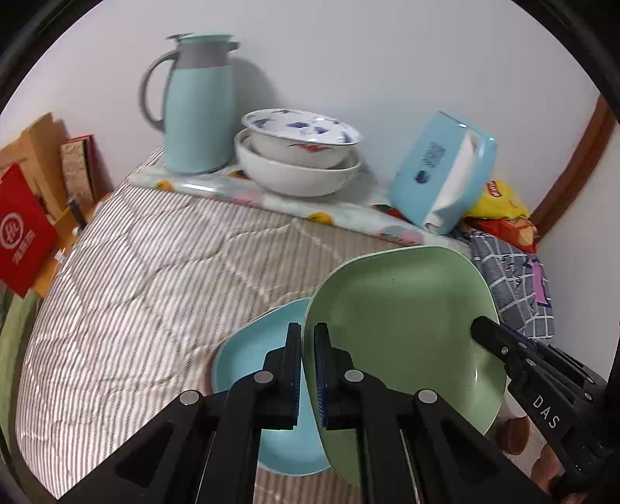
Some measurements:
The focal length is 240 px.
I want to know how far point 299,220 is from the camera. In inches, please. 13 in
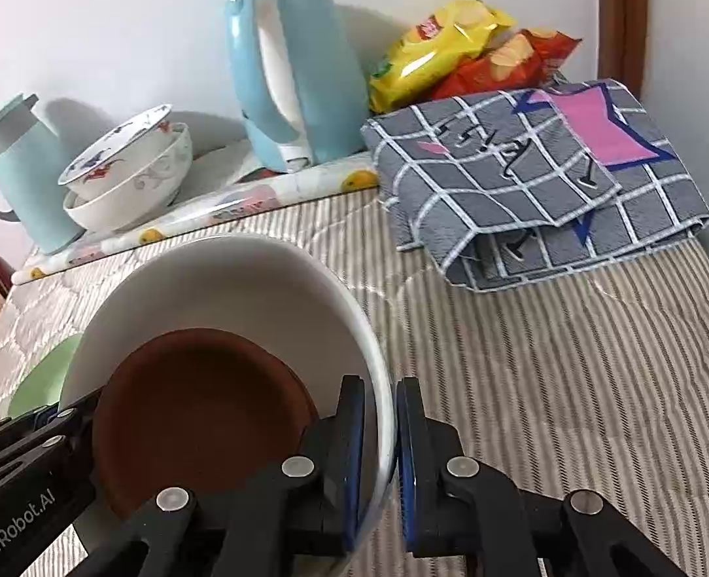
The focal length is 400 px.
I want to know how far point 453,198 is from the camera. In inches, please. 10 in
